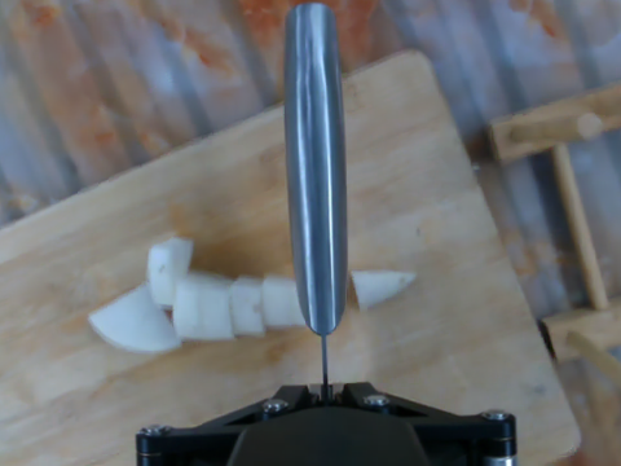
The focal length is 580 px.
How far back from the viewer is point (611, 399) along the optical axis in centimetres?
32.5

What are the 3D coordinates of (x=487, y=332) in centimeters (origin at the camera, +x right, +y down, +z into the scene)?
(9.5, 5.3, 31.0)

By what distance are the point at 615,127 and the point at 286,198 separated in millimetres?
176

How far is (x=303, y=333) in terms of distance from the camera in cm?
31.9

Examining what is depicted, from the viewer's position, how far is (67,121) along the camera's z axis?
33.4cm

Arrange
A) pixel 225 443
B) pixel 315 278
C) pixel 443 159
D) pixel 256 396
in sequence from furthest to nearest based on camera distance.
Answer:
pixel 256 396 > pixel 443 159 > pixel 315 278 > pixel 225 443

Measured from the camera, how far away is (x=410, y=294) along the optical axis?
12.26 inches

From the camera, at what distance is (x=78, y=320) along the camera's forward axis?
331 millimetres

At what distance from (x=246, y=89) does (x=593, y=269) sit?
0.692 feet

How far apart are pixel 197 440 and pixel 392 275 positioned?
197 mm

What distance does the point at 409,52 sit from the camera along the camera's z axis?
298 millimetres

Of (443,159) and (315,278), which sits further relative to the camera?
(443,159)

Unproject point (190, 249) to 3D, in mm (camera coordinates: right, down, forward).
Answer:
(-64, 9, 313)

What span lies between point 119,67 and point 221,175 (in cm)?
8.4

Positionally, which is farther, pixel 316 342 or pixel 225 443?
pixel 316 342

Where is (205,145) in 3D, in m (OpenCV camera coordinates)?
(-0.056, -0.046, 0.313)

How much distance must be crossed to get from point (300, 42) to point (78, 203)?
20.5 centimetres

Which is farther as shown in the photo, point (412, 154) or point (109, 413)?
point (109, 413)

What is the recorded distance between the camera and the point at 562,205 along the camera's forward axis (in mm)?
315

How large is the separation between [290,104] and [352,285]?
163mm

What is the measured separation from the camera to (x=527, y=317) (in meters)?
0.308

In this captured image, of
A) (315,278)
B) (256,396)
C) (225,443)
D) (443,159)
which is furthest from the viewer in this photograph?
(256,396)

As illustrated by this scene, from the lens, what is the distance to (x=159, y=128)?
330 millimetres
